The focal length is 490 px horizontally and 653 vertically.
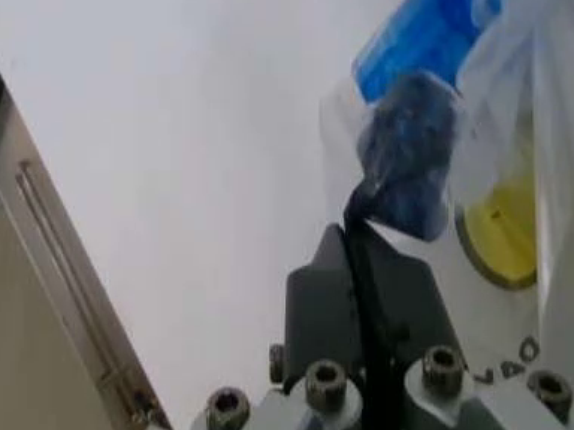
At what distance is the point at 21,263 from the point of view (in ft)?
6.888

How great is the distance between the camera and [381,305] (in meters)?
0.108

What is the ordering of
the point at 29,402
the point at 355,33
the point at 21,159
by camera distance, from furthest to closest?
1. the point at 21,159
2. the point at 29,402
3. the point at 355,33

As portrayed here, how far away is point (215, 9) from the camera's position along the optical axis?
0.623m

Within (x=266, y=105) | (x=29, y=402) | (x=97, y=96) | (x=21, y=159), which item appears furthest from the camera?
(x=21, y=159)

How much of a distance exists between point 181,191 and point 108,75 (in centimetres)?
18.3

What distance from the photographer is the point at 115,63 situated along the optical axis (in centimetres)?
75.6

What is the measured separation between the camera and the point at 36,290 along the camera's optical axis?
210.4 cm

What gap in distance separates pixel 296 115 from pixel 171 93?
21.5 centimetres

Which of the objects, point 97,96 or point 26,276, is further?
point 26,276

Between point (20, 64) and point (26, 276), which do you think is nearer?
point (20, 64)

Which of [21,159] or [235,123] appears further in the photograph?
[21,159]

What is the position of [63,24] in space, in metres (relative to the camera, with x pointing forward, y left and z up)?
(0.807, 0.366, 0.232)

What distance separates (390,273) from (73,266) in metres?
3.673

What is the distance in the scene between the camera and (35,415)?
6.353ft

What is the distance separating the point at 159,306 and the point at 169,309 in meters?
0.026

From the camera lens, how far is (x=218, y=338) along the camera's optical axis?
78.6 centimetres

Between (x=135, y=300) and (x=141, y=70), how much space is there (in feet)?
1.093

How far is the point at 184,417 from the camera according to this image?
2.928 feet

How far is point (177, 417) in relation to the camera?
2.988 feet

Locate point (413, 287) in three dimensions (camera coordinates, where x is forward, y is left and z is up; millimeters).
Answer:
(114, -30, -13)

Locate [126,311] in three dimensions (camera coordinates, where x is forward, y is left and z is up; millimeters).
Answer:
(920, 306, -138)
